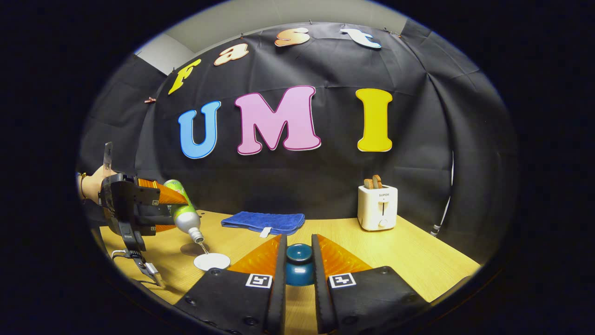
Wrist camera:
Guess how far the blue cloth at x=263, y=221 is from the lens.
About 25.8in.
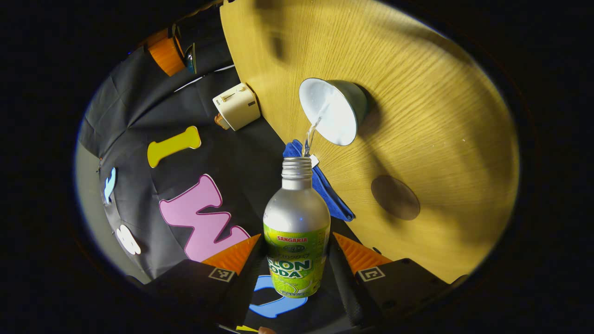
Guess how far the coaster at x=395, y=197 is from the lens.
About 7.3in.
